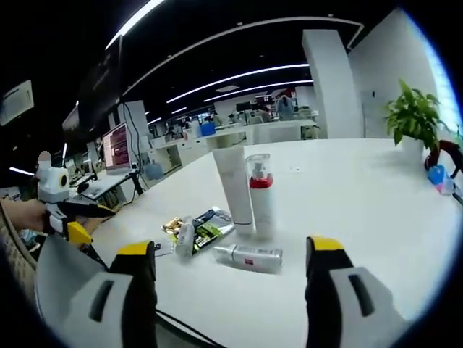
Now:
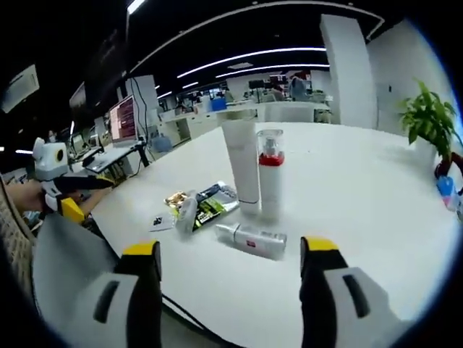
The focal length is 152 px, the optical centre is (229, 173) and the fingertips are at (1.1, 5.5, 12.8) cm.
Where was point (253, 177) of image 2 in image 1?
[245, 200]
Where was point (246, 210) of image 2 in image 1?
[241, 232]
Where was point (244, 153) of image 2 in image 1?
[234, 178]
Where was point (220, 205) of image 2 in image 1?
[216, 229]
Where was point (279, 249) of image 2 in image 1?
[276, 264]
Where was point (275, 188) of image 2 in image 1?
[267, 208]
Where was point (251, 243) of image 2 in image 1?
[248, 260]
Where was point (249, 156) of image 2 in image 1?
[240, 181]
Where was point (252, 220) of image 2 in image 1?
[248, 240]
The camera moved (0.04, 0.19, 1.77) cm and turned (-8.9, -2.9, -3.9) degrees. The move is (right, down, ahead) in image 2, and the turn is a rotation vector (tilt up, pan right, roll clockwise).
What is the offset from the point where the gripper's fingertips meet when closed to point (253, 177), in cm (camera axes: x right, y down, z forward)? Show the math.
Same point in image 1: (245, 200)
Lens distortion: small
Without the rotation = (245, 200) rotated by (8.9, 2.9, 3.9) degrees = (251, 177)
Parallax in x = 251 − 253 = -2 px, too small to triangulate
Estimated depth ≈ 26.2 cm
Right of the camera = (x − centre x) × depth ÷ focal length = (253 − 229) × 26.2 ÷ 152 = 4.1 cm
Down from the camera = (y − centre y) × depth ÷ focal length = (177 − 173) × 26.2 ÷ 152 = 0.7 cm
From the fingertips = (right, down, depth) − fingertips = (4.1, 0.7, 26.2) − (1.1, 5.5, 12.8) = (3.0, -4.8, 13.4) cm
Would closing now pinch that exact spot? no
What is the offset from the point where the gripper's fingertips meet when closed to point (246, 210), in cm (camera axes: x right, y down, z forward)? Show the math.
Same point in image 1: (241, 232)
Lens distortion: small
Without the rotation = (241, 232) rotated by (8.9, 2.9, 3.9) degrees = (245, 207)
Parallax in y = 207 − 210 = -3 px, too small to triangulate
Estimated depth ≈ 30.6 cm
Right of the camera ≈ 3.4 cm
Down from the camera ≈ 7.6 cm
From the fingertips = (right, down, depth) − fingertips = (3.4, 7.6, 30.6) − (1.1, 5.5, 12.8) = (2.3, 2.1, 17.8) cm
Would closing now pinch that exact spot? no
